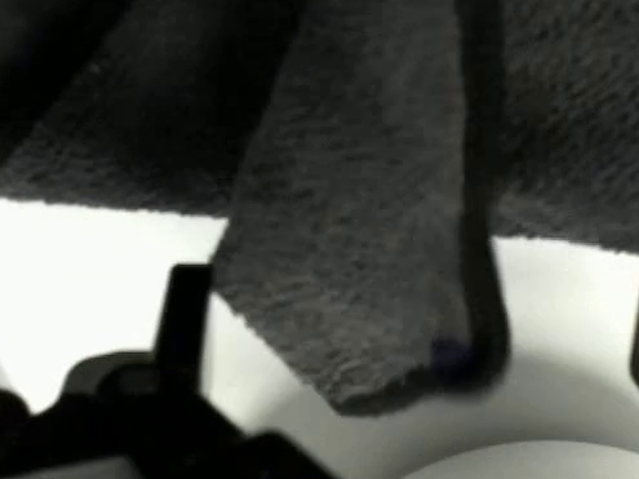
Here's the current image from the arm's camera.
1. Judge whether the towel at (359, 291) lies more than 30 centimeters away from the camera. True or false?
False.
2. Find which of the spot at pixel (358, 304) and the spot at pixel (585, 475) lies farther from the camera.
The spot at pixel (585, 475).
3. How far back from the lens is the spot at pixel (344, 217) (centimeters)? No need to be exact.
16 centimeters.
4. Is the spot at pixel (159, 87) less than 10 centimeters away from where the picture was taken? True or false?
False.
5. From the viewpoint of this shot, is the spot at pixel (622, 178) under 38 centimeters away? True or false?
True.
